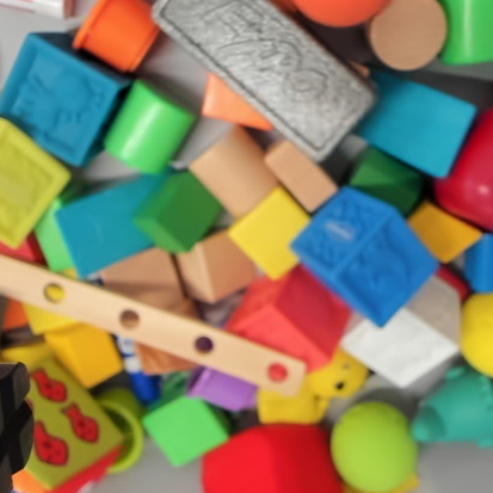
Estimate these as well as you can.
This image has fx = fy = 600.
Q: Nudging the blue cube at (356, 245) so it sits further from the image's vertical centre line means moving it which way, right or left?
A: Right
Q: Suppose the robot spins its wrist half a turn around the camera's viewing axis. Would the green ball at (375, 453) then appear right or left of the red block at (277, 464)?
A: Left
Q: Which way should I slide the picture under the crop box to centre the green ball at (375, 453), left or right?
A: Left
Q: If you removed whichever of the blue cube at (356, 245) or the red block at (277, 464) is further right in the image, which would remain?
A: The red block
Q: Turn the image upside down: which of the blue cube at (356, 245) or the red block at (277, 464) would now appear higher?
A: The red block
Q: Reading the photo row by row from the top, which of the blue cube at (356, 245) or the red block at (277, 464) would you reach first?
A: The blue cube
